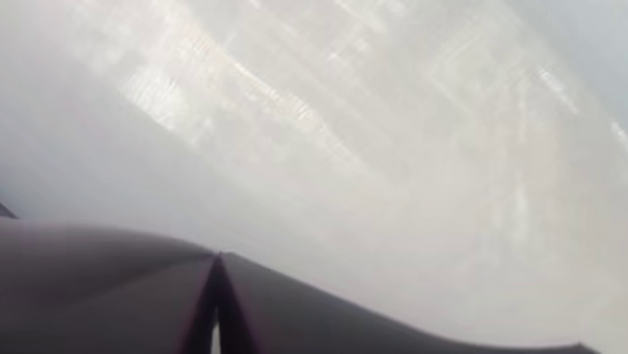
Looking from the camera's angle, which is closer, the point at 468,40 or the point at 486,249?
the point at 468,40

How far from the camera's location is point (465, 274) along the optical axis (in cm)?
42.1

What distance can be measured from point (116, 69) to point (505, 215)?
307 millimetres

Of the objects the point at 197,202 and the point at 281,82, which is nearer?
the point at 281,82

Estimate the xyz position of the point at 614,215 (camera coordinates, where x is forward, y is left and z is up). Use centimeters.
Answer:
(35.3, -21.7, -3.2)

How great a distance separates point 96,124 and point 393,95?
9.58 inches

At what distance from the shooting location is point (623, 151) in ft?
1.080

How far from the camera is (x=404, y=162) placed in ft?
1.228

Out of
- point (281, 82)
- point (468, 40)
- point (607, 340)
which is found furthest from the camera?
point (607, 340)

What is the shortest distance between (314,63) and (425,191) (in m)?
0.120

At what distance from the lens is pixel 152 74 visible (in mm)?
387

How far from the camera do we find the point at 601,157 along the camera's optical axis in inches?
13.16

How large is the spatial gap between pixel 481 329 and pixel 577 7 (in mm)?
279

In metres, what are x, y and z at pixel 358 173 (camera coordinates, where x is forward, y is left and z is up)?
(0.390, -0.031, 0.002)

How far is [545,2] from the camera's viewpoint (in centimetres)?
29.4

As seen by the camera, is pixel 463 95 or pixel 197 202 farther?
pixel 197 202

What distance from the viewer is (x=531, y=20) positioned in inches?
11.86

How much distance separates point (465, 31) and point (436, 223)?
0.146 metres

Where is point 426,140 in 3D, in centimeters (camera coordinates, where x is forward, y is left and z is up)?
(35.8, -7.5, 2.3)

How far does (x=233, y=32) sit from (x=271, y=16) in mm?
30

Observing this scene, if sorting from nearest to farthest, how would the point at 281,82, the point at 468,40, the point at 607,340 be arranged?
1. the point at 468,40
2. the point at 281,82
3. the point at 607,340

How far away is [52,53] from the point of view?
1.302 feet

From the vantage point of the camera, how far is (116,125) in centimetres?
42.4
